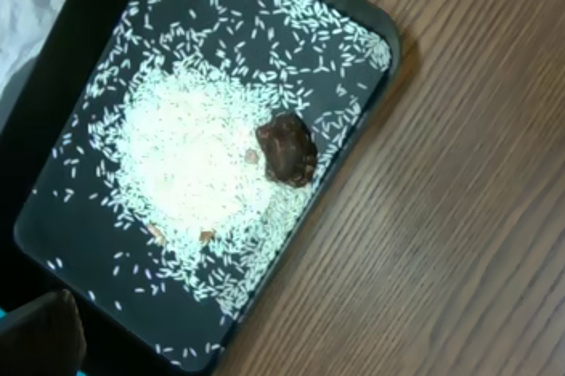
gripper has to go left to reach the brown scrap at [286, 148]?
Yes
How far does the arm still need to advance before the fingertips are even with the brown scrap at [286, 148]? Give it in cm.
20 cm
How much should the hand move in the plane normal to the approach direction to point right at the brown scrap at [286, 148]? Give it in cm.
3 cm left; 6 cm down
